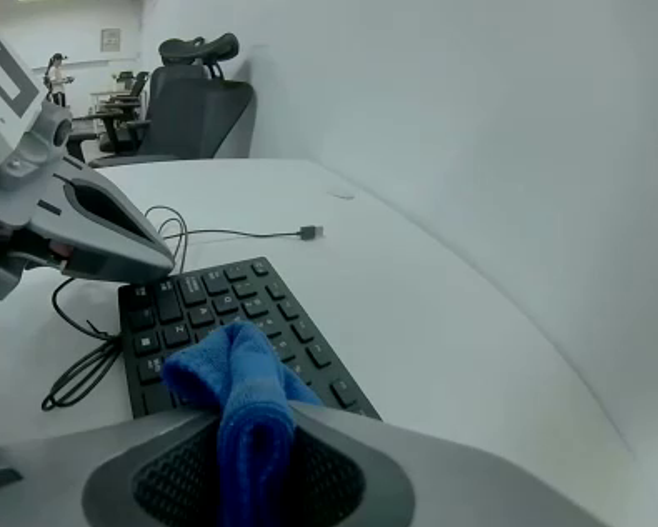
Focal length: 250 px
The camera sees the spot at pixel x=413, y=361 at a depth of 0.214 m.
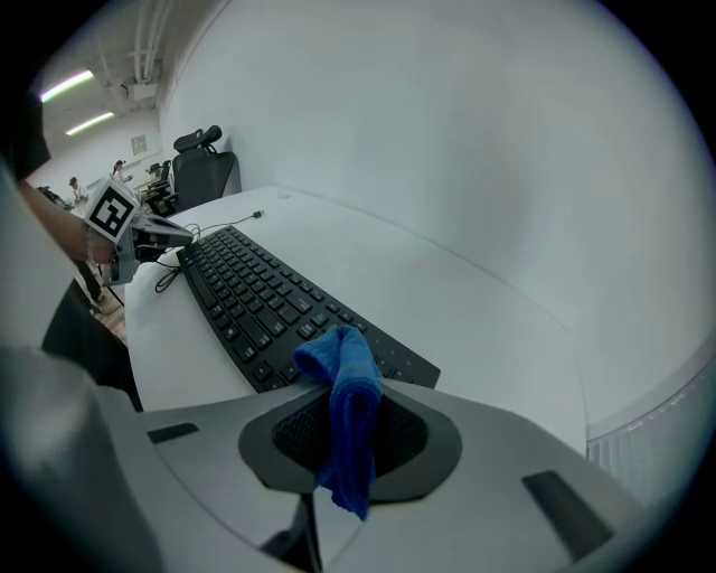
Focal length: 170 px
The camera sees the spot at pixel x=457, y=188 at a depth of 0.306 m.
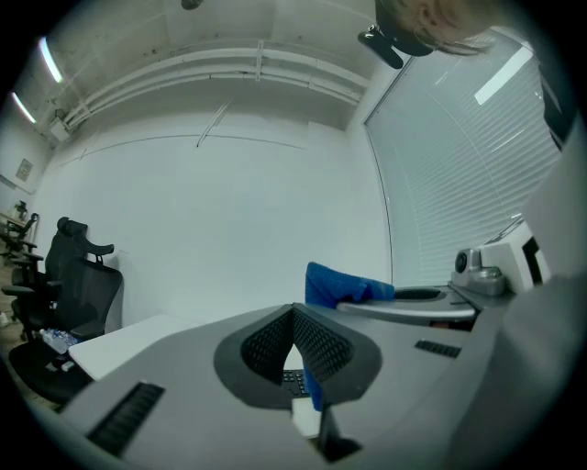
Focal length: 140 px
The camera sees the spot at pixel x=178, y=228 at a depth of 0.731 m.
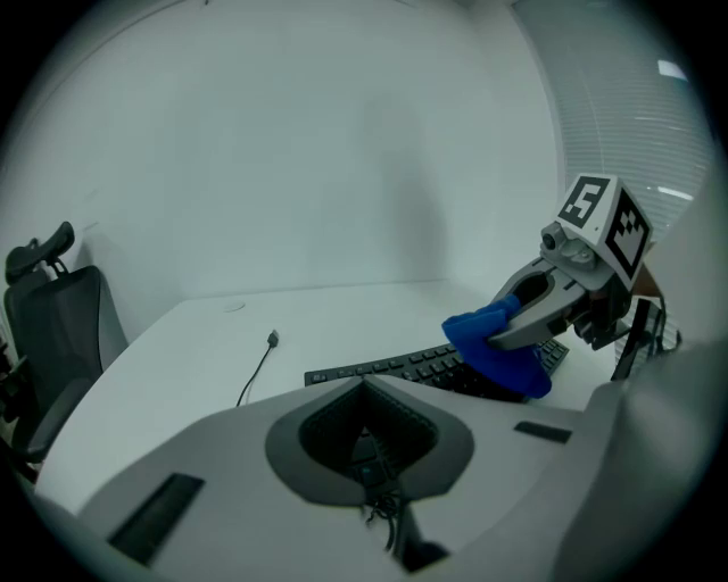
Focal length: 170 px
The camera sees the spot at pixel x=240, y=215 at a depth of 0.359 m.
